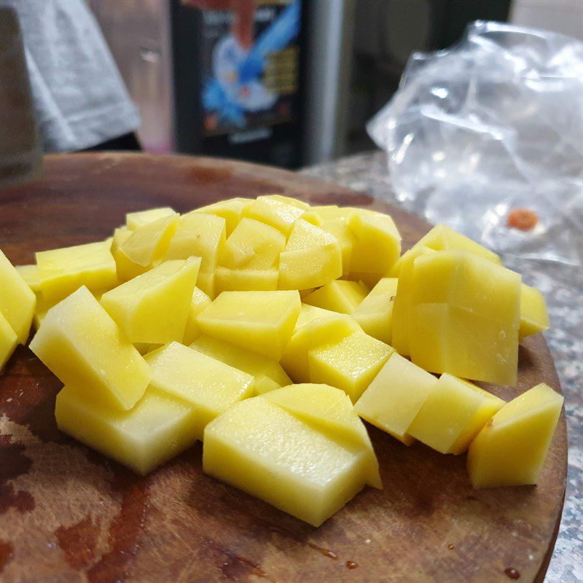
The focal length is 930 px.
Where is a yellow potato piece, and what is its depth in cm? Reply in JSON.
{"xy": [283, 460], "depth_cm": 17.8}
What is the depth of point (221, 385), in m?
0.195
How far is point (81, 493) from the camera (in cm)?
18.2
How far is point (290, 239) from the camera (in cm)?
22.4
